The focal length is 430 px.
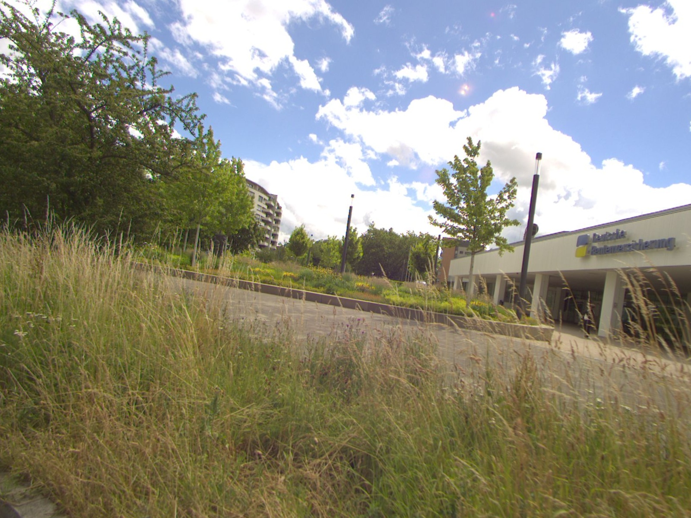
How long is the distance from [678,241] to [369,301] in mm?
13212

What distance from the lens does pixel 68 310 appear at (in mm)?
3648

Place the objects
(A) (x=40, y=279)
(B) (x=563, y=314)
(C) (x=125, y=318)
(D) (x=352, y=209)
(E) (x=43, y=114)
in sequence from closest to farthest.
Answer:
(A) (x=40, y=279)
(C) (x=125, y=318)
(E) (x=43, y=114)
(D) (x=352, y=209)
(B) (x=563, y=314)

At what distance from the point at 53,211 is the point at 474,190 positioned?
12.7m

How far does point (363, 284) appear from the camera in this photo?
72.2 ft

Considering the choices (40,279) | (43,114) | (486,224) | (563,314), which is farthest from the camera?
(563,314)

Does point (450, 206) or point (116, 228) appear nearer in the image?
point (116, 228)

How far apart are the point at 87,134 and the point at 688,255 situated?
838 inches

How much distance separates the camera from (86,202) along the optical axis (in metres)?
11.0

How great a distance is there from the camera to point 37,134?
11.2m

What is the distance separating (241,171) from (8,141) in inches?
705

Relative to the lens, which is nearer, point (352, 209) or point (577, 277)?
point (352, 209)

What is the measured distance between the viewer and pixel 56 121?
440 inches

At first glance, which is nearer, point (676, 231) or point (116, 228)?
point (116, 228)

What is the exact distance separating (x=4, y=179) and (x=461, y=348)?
36.3ft

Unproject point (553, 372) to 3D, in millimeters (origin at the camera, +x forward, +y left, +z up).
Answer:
(7519, -3793, -1995)

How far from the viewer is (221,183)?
20673mm

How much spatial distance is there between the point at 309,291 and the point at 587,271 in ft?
60.4

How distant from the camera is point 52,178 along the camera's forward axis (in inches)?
400

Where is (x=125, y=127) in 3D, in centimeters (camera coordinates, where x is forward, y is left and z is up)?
(1219, 603, 349)

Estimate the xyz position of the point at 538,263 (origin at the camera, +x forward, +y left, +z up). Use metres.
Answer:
(30.97, -14.35, -0.33)

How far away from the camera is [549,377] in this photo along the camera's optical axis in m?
7.02

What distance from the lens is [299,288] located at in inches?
673
